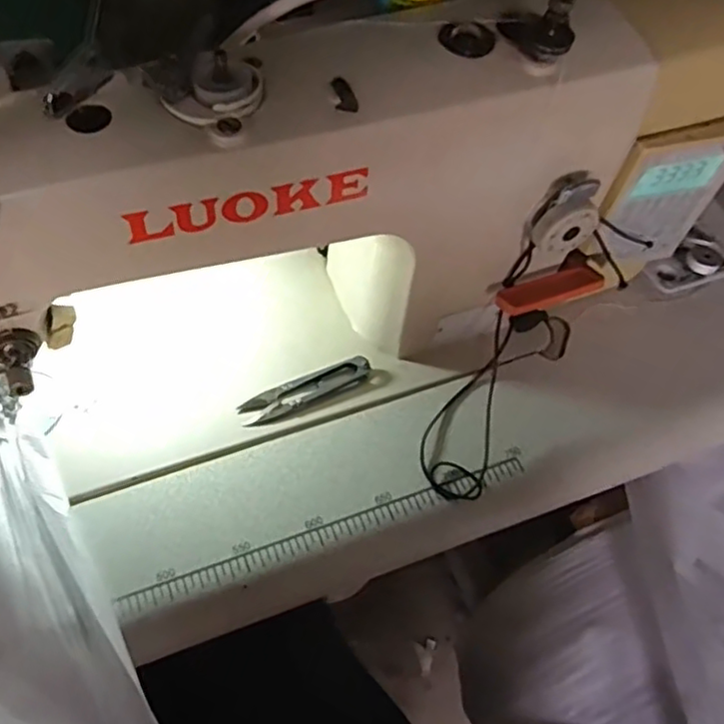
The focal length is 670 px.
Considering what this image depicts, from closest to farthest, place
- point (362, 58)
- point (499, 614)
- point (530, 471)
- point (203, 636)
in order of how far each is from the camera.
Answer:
point (362, 58) → point (203, 636) → point (530, 471) → point (499, 614)

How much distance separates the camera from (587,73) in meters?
0.368

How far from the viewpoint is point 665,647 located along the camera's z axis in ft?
1.956

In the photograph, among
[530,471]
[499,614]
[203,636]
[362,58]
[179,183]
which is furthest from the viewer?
[499,614]

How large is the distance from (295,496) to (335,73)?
10.38 inches

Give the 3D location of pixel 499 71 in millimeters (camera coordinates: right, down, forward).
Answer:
(70, -151, 364)

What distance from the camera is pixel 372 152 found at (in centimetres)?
34.7

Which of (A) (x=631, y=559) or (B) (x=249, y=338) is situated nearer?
(B) (x=249, y=338)

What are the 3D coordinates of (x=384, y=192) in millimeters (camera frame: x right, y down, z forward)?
(11, -92, 371)

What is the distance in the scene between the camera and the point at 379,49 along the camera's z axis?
0.358 metres

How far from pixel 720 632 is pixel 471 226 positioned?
43.1 cm

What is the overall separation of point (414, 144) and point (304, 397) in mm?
204

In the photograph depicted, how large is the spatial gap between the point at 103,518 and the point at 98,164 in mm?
234

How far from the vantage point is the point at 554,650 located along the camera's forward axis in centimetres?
62.9

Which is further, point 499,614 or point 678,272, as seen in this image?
point 499,614

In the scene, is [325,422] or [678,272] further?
[678,272]

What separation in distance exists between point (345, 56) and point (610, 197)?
19.9cm

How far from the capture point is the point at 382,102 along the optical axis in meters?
0.340

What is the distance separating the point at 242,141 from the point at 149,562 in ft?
0.871

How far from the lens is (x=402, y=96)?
0.344 m

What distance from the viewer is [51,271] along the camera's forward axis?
1.061 feet

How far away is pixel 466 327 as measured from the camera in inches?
20.98

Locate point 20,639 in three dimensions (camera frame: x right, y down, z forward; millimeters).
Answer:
(-202, 164, 368)
